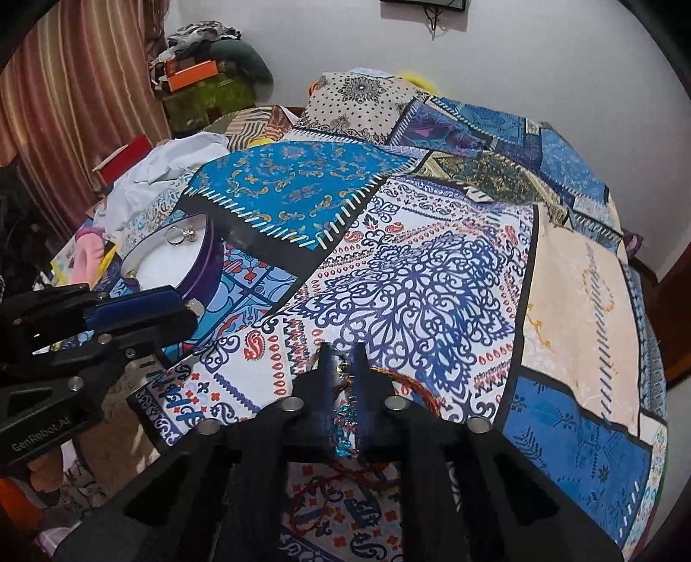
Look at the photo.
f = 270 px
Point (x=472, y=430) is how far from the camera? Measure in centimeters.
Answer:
Approximately 6.4 cm
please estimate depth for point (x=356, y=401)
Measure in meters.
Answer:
Approximately 0.083 m
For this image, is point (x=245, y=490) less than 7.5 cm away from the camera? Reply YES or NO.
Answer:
YES
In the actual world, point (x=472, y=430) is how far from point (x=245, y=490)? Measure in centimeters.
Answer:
Approximately 6.4 cm
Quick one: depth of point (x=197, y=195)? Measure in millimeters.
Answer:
Approximately 269 mm
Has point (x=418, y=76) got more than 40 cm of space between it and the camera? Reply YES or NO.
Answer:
YES
